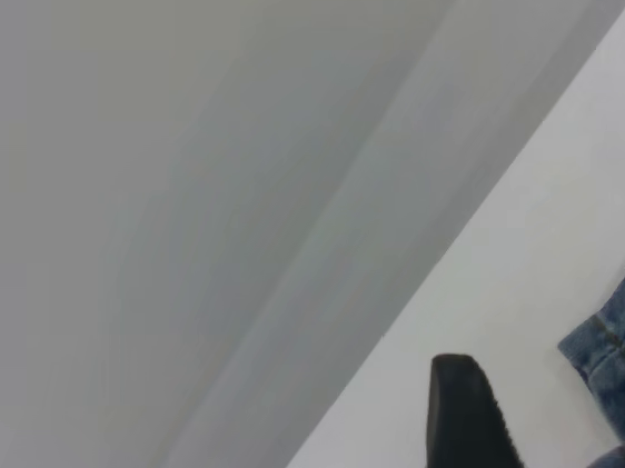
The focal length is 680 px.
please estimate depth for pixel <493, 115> Depth: 320mm.
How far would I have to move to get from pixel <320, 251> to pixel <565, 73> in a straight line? Estimated: 143mm.
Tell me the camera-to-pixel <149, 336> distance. About 356mm from the camera.
